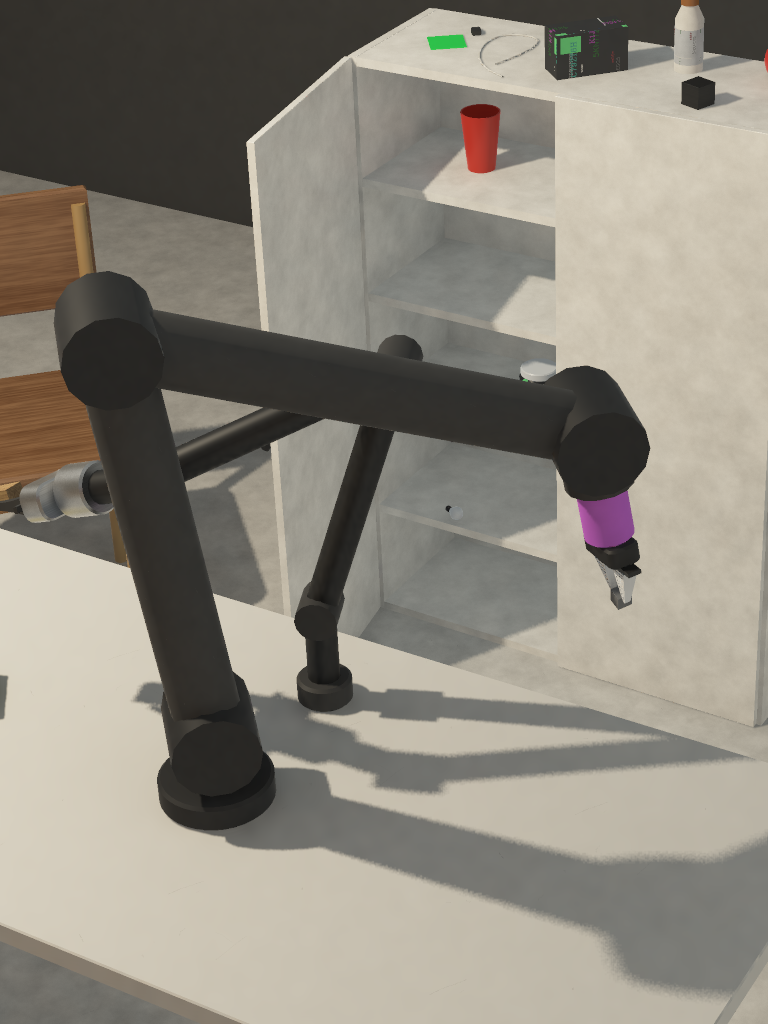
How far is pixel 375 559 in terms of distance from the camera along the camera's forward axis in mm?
4568

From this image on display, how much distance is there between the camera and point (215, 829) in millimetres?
2706

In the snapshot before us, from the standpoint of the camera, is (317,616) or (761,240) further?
(761,240)

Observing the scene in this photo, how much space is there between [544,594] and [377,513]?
39.1cm

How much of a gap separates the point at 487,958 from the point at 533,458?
7.227 feet

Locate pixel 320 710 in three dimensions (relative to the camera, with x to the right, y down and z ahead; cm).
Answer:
(-8.1, 25.3, 290.1)

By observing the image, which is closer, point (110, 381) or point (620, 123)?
point (110, 381)

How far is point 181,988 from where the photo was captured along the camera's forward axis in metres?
2.483

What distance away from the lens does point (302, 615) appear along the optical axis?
2.836 metres

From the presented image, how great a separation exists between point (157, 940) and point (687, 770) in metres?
0.682

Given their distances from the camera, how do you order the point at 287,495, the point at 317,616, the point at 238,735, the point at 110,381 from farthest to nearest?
the point at 287,495, the point at 317,616, the point at 238,735, the point at 110,381

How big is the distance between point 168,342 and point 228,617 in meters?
0.760

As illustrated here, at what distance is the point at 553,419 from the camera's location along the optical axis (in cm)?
256.3

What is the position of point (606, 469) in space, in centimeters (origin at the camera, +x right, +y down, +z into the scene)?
(25.3, -4.8, 258.4)

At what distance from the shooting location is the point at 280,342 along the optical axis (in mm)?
2468

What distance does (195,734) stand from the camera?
2.645m

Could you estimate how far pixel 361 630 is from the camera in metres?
4.558

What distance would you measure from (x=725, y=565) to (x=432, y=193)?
852mm

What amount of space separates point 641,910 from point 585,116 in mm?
1679

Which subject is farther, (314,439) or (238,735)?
(314,439)

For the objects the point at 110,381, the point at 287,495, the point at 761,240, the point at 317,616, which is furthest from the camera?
the point at 287,495

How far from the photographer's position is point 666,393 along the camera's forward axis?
13.096 feet

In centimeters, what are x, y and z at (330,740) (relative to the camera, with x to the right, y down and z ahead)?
(-6.7, 28.7, 285.4)
